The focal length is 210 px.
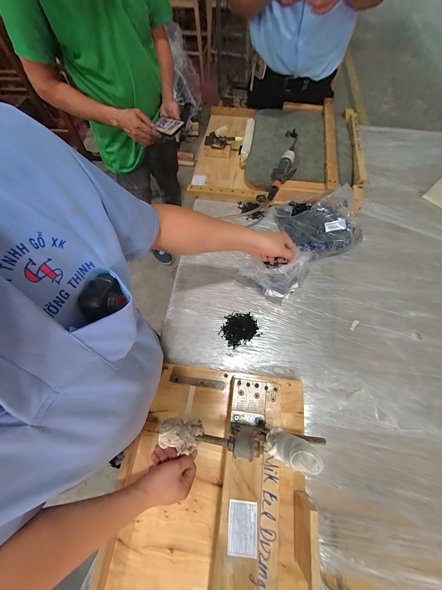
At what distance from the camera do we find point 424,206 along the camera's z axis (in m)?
0.791

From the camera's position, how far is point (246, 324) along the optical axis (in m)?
0.617

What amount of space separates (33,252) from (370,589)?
773mm

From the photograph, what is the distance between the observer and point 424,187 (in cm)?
81.6

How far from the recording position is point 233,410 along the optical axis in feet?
1.441

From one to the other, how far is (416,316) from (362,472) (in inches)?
17.03

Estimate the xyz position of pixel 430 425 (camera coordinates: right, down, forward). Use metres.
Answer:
(0.495, 0.307, 0.506)

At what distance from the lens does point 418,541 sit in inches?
16.85

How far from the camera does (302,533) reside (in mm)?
400

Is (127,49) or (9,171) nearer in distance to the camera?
(9,171)

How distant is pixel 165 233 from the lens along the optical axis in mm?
416

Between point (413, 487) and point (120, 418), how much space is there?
63.1 cm

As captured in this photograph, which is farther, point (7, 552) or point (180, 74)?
point (180, 74)

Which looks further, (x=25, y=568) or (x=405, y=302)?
(x=405, y=302)

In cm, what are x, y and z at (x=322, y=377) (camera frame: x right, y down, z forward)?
(25.9, 21.1, 55.0)

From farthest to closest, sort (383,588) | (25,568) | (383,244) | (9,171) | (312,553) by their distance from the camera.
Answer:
(383,244) → (383,588) → (312,553) → (25,568) → (9,171)

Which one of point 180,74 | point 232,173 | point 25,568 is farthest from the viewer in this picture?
point 180,74

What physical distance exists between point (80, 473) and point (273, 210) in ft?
2.604

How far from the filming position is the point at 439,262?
2.213ft

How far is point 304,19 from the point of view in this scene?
25.08 inches

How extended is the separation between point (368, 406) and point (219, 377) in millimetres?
370

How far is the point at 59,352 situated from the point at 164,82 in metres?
1.114

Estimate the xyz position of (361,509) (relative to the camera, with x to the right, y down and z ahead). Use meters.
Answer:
(0.296, 0.450, 0.450)
